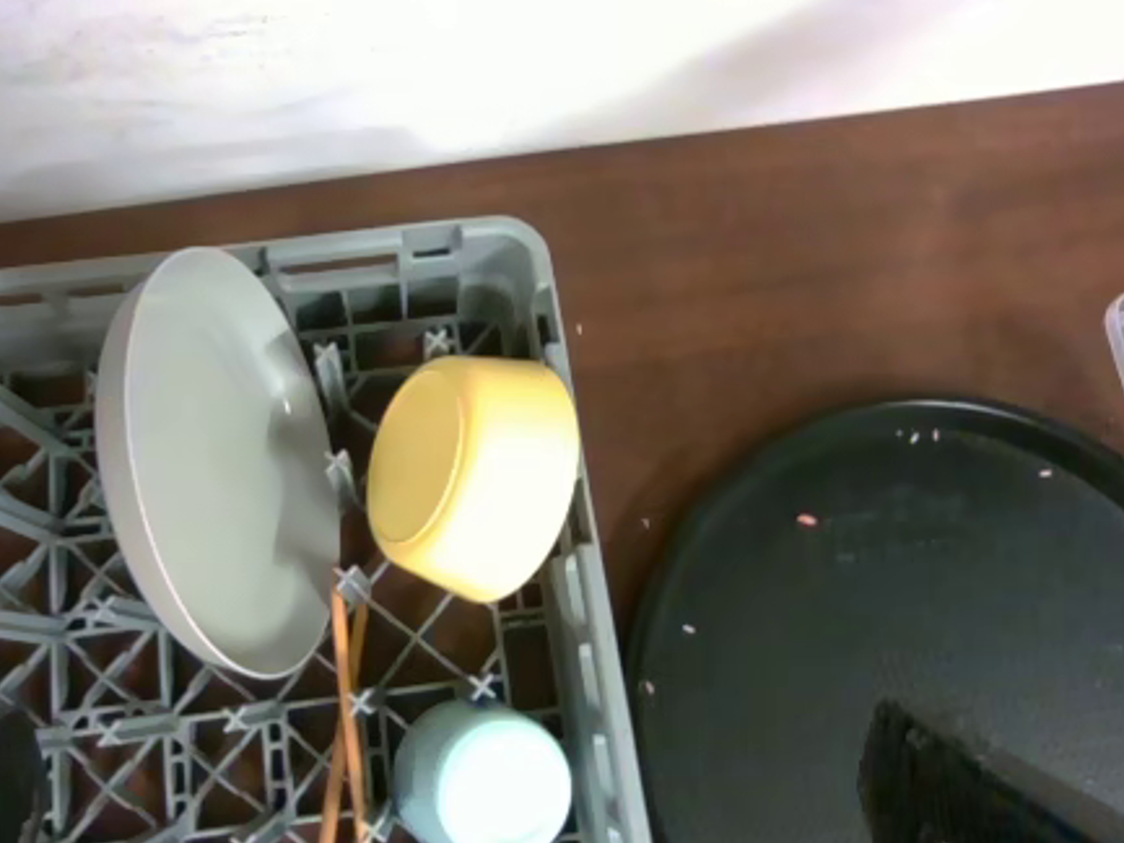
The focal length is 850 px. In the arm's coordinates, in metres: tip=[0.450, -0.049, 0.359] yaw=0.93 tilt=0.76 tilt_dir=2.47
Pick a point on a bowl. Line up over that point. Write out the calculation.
Bowl: pixel (471, 475)
Going straight down, the gripper lands at: (439, 720)
Gap right in the picture ≈ 0.011 m
Gap up in the picture ≈ 0.097 m
Picture right, in the arm's axes = (cos(yaw), sin(yaw)) = (cos(0.93), sin(0.93)) = (0.598, 0.802)
Picture up, in the arm's axes = (-sin(yaw), cos(yaw)) = (-0.802, 0.598)
Move = gap right × picture right + gap up × picture up = 0.011 × (0.598, 0.802) + 0.097 × (-0.802, 0.598) = (-0.071, 0.067) m
Goal = tip + move = (0.450, -0.049) + (-0.071, 0.067) = (0.379, 0.018) m
Length of the move = √((-0.071)² + 0.067²) = 0.098 m
Lined up before the move (within 0.02 m)? 0.098 ≥ 0.02, so no
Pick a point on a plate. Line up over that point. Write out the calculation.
Plate: pixel (211, 463)
Going straight down, the gripper lands at: (439, 720)
Gap right in the picture ≈ -0.106 m
Gap up in the picture ≈ 0.112 m
Picture right, in the arm's axes = (cos(yaw), sin(yaw)) = (cos(0.93), sin(0.93)) = (0.598, 0.802)
Picture up, in the arm's axes = (-sin(yaw), cos(yaw)) = (-0.802, 0.598)
Move = gap right × picture right + gap up × picture up = -0.106 × (0.598, 0.802) + 0.112 × (-0.802, 0.598) = (-0.153, -0.018) m
Goal = tip + move = (0.450, -0.049) + (-0.153, -0.018) = (0.297, -0.067) m
Length of the move = √((-0.153)² + (-0.018)²) = 0.154 m
Lined up before the move (within 0.02 m)? 0.154 ≥ 0.02, so no
